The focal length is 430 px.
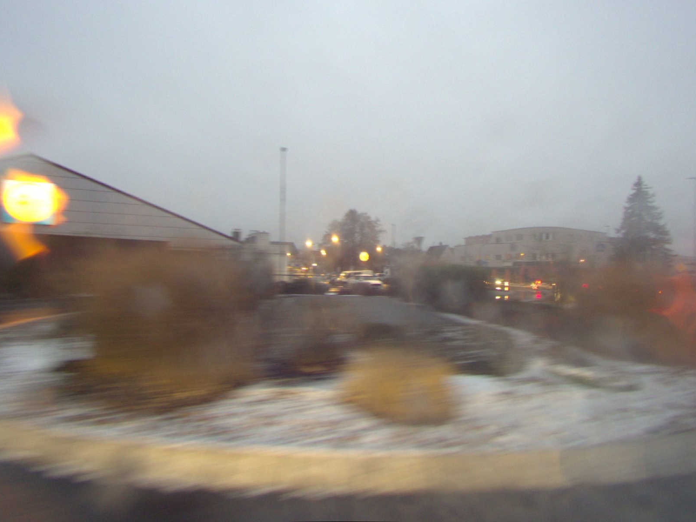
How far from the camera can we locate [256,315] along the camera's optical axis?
502 centimetres

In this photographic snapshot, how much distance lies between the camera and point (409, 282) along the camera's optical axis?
40.8ft

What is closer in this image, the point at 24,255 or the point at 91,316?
the point at 91,316

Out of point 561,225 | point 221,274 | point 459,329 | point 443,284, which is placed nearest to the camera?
point 221,274

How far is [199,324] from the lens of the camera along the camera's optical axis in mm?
4037

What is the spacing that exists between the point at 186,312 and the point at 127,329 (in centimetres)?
85

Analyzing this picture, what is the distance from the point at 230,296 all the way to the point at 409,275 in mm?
8587

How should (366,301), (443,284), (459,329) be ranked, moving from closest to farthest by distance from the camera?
1. (459,329)
2. (443,284)
3. (366,301)

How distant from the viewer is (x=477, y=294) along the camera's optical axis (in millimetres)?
9611

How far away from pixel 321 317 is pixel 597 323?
5.37m

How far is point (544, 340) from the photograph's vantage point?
581 centimetres

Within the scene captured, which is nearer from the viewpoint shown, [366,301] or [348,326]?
[348,326]

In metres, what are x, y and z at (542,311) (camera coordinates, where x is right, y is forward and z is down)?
(4.04, 8.91, 1.01)

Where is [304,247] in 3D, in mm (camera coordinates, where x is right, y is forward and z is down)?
(-6920, 68693, -2069)

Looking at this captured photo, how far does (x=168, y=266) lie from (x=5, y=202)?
2769 centimetres

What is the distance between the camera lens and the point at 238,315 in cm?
438

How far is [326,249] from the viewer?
60504 mm

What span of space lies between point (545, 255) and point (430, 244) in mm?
3821

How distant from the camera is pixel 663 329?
6.37 m

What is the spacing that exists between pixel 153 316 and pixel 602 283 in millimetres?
6816

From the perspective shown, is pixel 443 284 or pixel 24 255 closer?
pixel 443 284

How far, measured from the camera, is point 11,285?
58.4 ft

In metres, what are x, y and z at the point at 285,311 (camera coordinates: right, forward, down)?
(-0.75, 5.09, 0.58)
